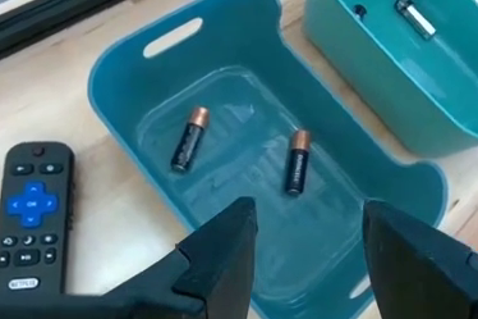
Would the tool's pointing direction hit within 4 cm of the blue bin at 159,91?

No

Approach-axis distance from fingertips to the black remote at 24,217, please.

122 mm

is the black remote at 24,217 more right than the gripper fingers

No

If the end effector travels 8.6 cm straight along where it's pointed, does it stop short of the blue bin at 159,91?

Yes

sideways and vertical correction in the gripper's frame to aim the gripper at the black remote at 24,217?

162 mm to the left; 68 mm down

